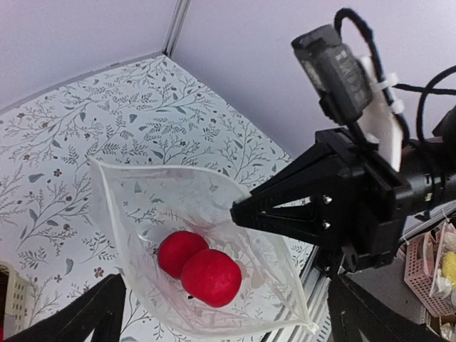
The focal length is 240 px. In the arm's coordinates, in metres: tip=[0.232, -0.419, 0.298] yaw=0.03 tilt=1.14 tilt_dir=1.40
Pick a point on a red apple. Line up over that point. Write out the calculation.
Red apple: at (211, 277)
Where the gripper would land: (147, 312)
Error right in the image ~ 0.054 m
Error up in the image ~ 0.041 m
Image right, in the arm's axes = (cos(yaw), sin(yaw)) = (cos(0.03), sin(0.03)) = (1.000, 0.030)
Image up, in the arm's axes = (-sin(yaw), cos(yaw)) = (-0.030, 1.000)
Move = error right * image right + error up * image up = 0.054 * (1.000, 0.030) + 0.041 * (-0.030, 1.000) = (0.053, 0.043) m
Goal = tip + move = (0.232, -0.419) + (0.053, 0.043) = (0.285, -0.376) m
Length of the move = sqrt(0.053**2 + 0.043**2) = 0.068 m
Lined up to begin with (within 0.02 m)? 0.068 >= 0.02, so no
